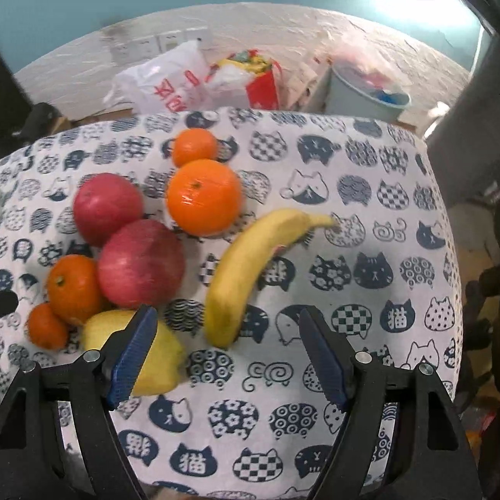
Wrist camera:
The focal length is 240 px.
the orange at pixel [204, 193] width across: 6.2 cm.
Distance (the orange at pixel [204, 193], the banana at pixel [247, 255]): 5.8 cm.
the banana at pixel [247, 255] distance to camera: 18.4 cm.
